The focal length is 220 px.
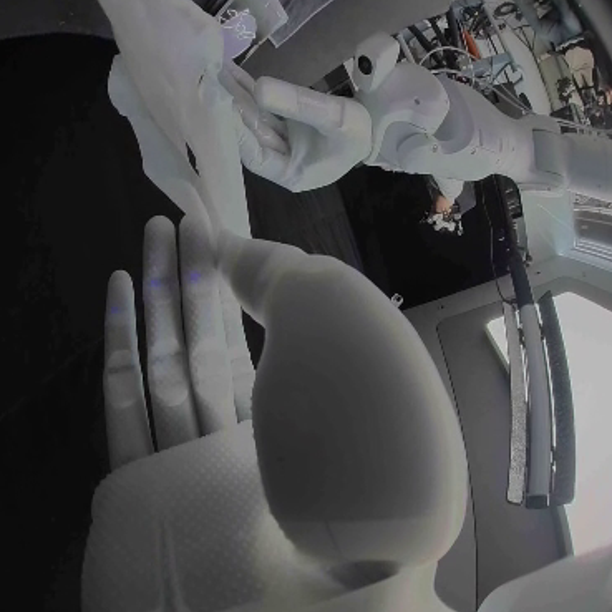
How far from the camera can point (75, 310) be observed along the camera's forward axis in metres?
0.272

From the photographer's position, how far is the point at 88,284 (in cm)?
30.2

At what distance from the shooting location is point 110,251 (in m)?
0.351

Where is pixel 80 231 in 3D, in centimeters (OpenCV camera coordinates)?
(-44.4, -12.8, 29.0)

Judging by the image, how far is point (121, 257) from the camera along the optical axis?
376 mm

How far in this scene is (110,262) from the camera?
34.9 centimetres

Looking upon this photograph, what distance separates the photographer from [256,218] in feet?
2.964

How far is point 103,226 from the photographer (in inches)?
13.32

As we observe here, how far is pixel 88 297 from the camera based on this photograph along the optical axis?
30.0 cm

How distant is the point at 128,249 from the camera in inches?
15.44
